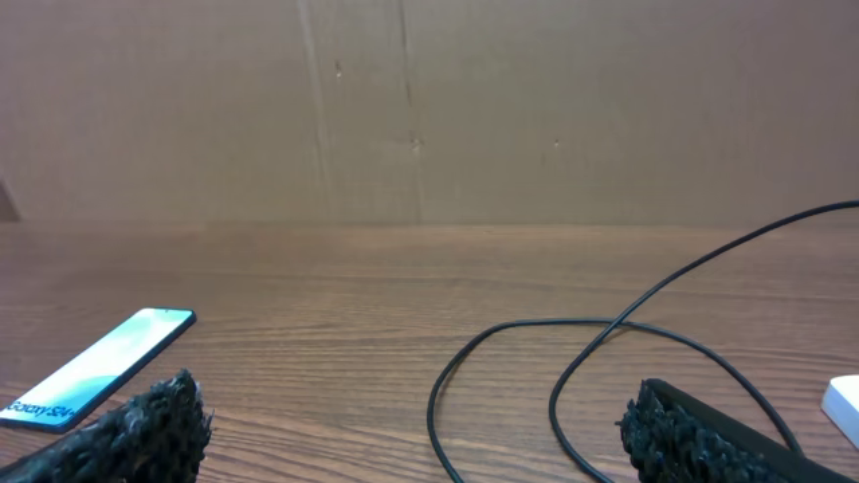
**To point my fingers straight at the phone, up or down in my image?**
down

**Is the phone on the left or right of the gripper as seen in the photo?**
left

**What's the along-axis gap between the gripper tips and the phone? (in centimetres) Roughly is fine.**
~20cm

